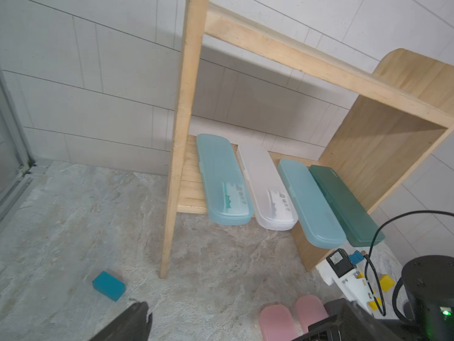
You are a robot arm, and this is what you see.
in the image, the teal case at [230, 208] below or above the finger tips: Above.
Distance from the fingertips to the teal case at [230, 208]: 212 mm.
